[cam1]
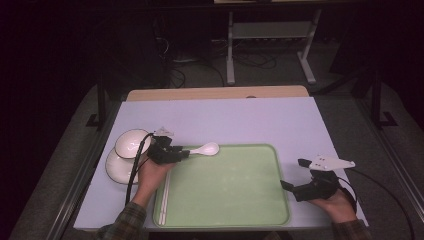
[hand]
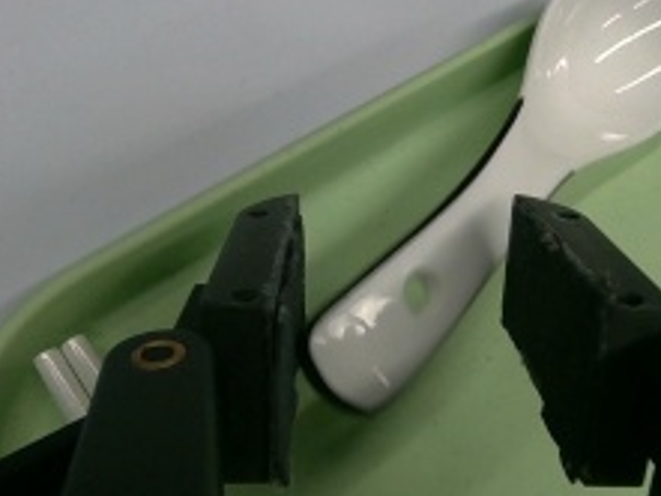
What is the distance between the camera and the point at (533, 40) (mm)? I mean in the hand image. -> 148mm
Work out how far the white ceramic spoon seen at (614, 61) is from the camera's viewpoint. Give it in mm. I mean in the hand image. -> 155mm
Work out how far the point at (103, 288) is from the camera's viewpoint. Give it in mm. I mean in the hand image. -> 114mm
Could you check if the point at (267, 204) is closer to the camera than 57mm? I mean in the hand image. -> no
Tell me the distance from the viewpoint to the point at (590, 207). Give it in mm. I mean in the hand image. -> 149mm
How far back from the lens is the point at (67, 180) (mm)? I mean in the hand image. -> 131mm
